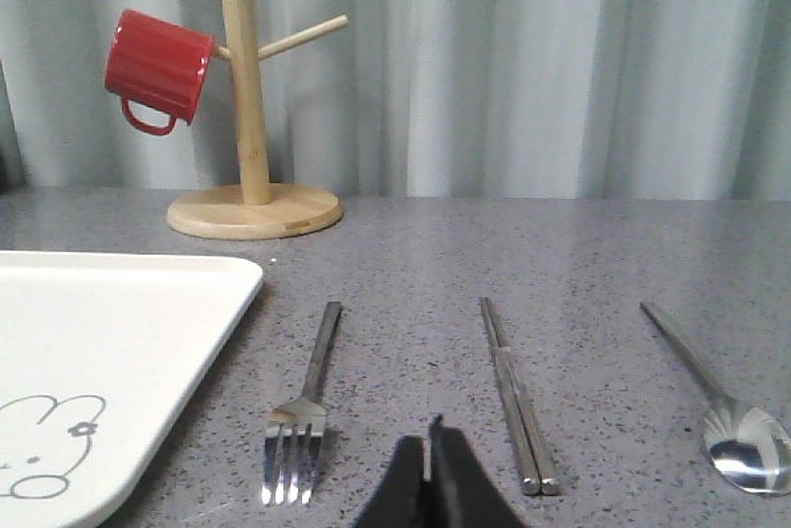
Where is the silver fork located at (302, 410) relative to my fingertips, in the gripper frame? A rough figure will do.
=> 5 cm left / 7 cm down / 15 cm forward
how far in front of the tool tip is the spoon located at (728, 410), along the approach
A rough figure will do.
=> 17 cm
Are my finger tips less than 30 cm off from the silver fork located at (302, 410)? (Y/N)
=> Y
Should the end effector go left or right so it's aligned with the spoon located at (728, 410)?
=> right
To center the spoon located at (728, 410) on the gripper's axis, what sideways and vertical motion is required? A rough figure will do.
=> 14 cm right / 8 cm down
